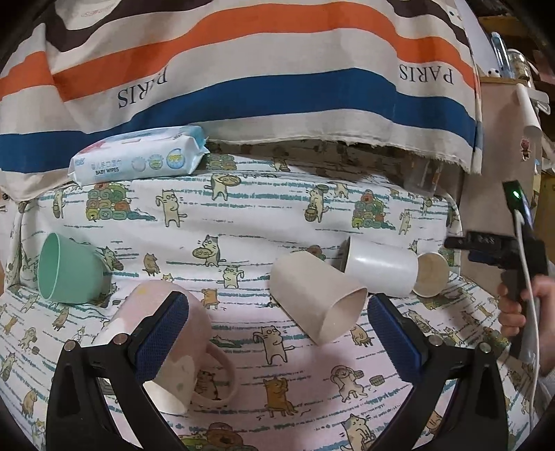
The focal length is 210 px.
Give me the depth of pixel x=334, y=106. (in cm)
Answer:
24.9 cm
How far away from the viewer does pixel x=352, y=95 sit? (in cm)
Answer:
22.9 cm
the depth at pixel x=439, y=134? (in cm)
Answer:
25.7 cm
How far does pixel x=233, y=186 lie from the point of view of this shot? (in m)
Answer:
0.262 m
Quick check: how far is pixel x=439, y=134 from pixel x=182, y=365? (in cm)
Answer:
44.8 cm
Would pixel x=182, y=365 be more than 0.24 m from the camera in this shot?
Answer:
no
